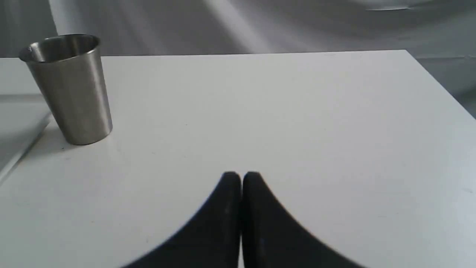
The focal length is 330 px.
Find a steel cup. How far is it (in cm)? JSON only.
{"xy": [70, 87], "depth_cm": 38.1}
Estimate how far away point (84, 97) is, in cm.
39.6
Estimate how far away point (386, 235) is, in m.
0.314
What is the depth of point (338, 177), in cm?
38.0
